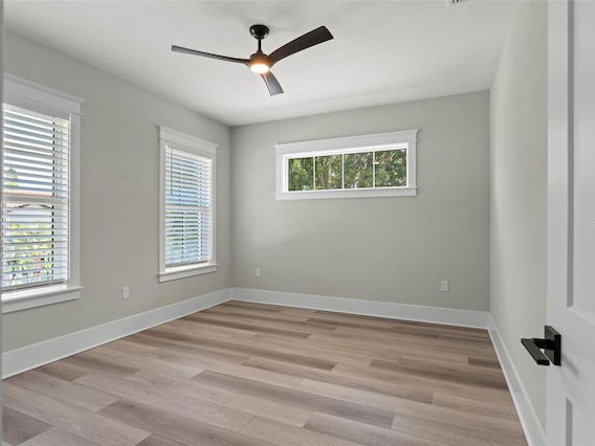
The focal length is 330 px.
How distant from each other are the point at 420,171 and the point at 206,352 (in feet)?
10.3

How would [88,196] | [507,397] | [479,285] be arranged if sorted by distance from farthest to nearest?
[479,285] → [88,196] → [507,397]

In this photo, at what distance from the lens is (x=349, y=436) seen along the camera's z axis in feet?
6.11

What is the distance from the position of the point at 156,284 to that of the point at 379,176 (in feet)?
10.1

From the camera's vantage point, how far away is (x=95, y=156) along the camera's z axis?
3.26 m

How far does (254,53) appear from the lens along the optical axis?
9.28 feet

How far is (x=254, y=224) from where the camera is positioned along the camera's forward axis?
202 inches

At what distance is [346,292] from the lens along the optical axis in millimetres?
4488

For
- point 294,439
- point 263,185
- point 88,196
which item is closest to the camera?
point 294,439

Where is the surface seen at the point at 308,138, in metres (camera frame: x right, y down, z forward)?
(0.16, -1.19, 4.73)

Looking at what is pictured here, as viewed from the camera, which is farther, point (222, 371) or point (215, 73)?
point (215, 73)

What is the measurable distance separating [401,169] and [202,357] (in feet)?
10.4

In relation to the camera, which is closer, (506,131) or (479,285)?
(506,131)

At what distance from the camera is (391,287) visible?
4.23m

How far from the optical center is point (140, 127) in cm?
374

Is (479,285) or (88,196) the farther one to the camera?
(479,285)

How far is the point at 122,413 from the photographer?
2.10m

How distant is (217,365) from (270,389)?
0.63 meters

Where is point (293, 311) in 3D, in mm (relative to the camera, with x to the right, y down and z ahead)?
(-50, 1202, 4543)

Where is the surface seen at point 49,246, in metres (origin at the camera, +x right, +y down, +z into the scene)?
(-2.14, 0.20, 2.91)

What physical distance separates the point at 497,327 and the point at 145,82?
4428 millimetres

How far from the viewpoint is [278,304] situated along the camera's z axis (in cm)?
490

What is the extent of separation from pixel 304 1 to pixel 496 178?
2.41 metres
